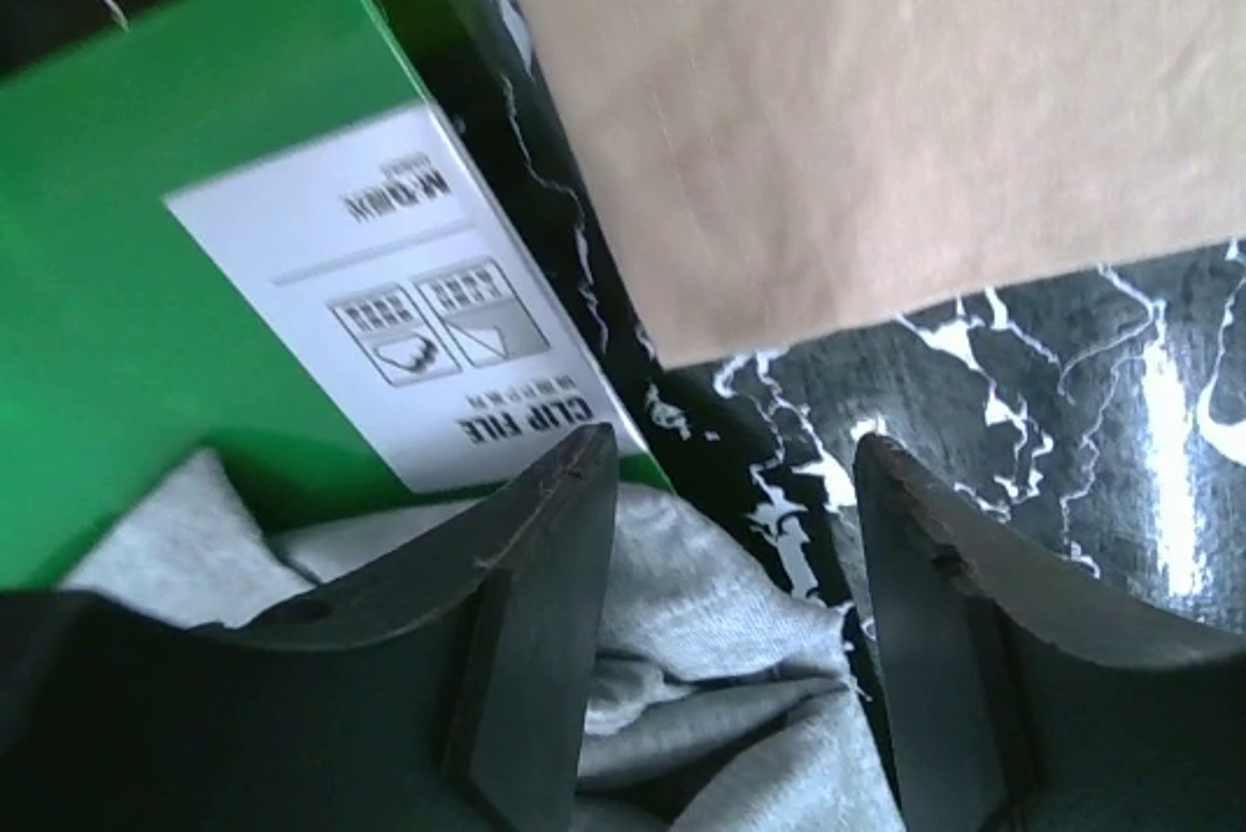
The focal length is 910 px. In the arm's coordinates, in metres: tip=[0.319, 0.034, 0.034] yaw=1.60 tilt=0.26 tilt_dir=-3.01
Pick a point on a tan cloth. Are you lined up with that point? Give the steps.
Tan cloth: pixel (897, 38)
Going straight down, the gripper lands at: (742, 362)
Error right in the image ≈ 0.022 m
Error up in the image ≈ 0.062 m
Image right, in the arm's axes = (cos(yaw), sin(yaw)) = (cos(1.60), sin(1.60)) = (-0.029, 1.000)
Image up, in the arm's axes = (-sin(yaw), cos(yaw)) = (-1.000, -0.029)
Move = error right × image right + error up × image up = 0.022 × (-0.029, 1.000) + 0.062 × (-1.000, -0.029) = (-0.063, 0.020) m
New position = tip + move = (0.319, 0.034) + (-0.063, 0.020) = (0.256, 0.054) m
Distance to move = √((-0.063)² + 0.020²) = 0.066 m
Lined up (within 0.02 m)? 0.066 ≥ 0.02, so no
